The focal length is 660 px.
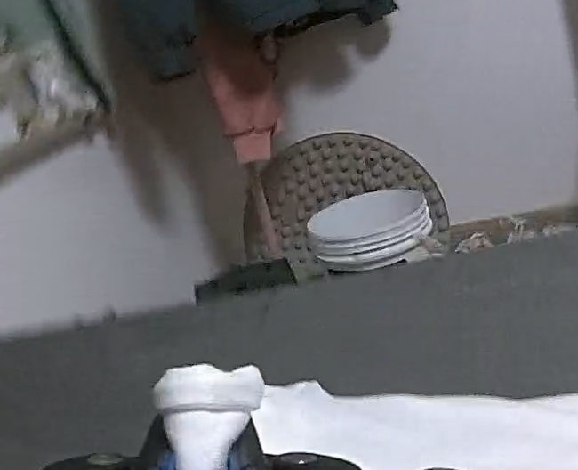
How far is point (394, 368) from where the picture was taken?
1.167 feet

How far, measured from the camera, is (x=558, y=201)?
5.031 feet

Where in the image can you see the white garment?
[547,456]

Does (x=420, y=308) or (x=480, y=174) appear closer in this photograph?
(x=420, y=308)

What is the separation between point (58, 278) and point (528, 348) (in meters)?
0.820

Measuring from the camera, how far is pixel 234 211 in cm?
157.9

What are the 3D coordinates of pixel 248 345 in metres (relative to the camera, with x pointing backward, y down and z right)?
(-0.429, 0.072, -0.026)

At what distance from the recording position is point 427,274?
1.489 ft

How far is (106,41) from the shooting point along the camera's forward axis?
1297mm

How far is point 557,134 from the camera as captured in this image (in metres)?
1.474

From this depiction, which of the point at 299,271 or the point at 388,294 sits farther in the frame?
the point at 299,271

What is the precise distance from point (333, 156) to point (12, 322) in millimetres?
900

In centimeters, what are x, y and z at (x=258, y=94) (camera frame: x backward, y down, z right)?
(-125.6, -27.0, -5.6)

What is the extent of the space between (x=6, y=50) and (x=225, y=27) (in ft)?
1.310

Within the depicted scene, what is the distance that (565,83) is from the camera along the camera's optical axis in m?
1.423

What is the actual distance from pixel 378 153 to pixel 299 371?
1.216 metres

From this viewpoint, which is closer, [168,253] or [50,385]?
[50,385]

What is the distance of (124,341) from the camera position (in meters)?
0.488
